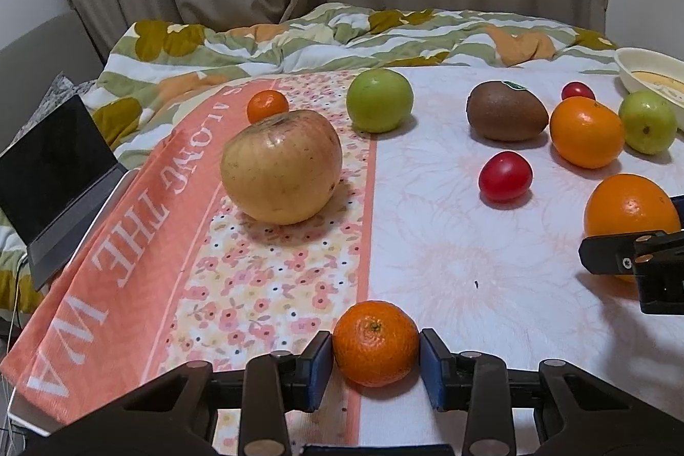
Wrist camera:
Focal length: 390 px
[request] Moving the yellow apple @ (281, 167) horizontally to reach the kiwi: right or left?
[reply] right
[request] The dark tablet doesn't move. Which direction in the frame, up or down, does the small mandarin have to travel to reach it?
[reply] up
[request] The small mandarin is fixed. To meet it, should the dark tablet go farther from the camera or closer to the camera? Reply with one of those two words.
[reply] closer
